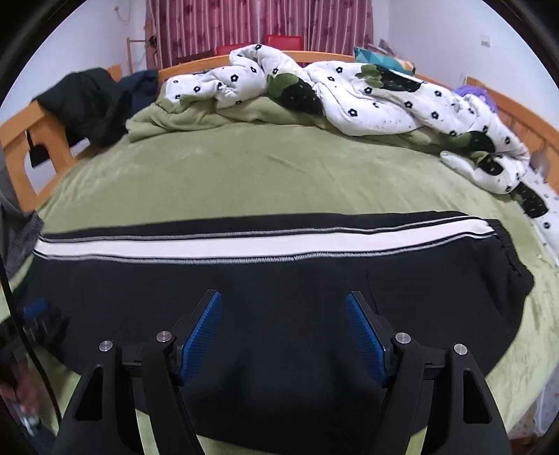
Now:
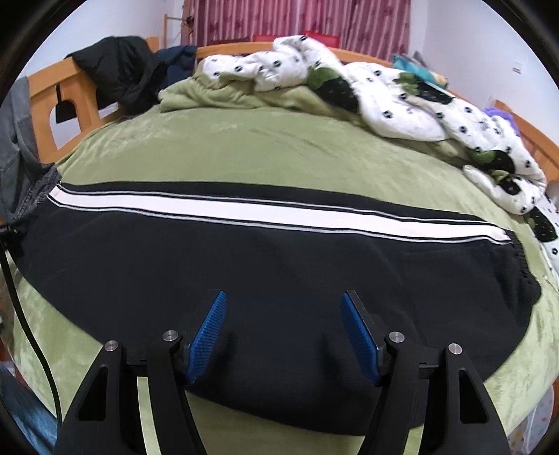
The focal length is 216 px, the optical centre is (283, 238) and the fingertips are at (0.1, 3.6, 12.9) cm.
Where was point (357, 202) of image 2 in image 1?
[320, 221]
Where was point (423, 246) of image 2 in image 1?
[396, 257]
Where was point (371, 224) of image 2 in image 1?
[336, 243]
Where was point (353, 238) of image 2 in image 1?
[319, 262]
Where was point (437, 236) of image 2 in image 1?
[412, 243]
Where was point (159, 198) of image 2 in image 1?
[131, 242]
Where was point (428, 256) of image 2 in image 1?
[401, 267]
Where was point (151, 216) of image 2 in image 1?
[126, 263]
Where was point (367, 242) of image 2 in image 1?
[333, 264]
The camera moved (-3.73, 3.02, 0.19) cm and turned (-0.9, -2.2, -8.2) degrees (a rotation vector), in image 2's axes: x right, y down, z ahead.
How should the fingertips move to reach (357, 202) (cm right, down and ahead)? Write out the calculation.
Match in image 1: (320, 221)
Lens distortion: too large to triangulate
Estimated depth ≈ 28.2 cm
Right of the camera ≈ 10.2 cm
Down from the camera ≈ -4.9 cm
Offset = (right, down, depth) - fingertips = (10.2, -4.9, 28.2) - (0.1, 3.6, 12.9) = (10.1, -8.5, 15.3) cm
Between the fingers? no
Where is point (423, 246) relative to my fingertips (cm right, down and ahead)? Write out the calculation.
Match in image 1: (396, 257)
Lens distortion: too large to triangulate
Estimated depth ≈ 24.2 cm
Right of the camera ≈ 18.5 cm
Down from the camera ≈ 1.0 cm
Offset = (right, down, depth) - fingertips = (18.5, 1.0, 24.2) - (0.1, 3.6, 12.9) = (18.4, -2.6, 11.3) cm
Between the fingers? no
